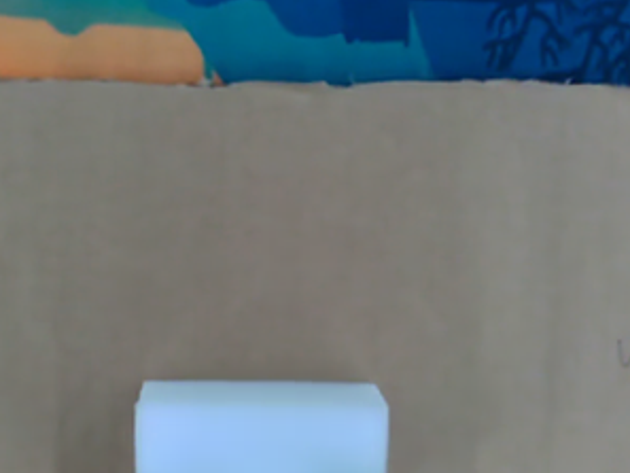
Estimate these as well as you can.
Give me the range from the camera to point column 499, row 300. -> About 11.6 inches from the camera.
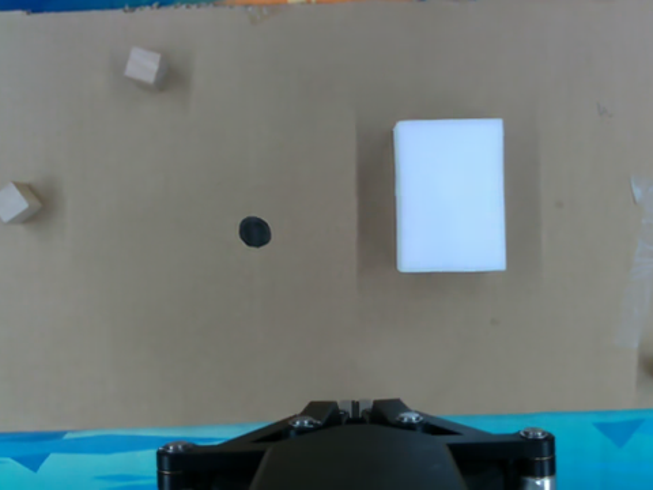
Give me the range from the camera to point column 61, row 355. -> About 17.3 inches from the camera.
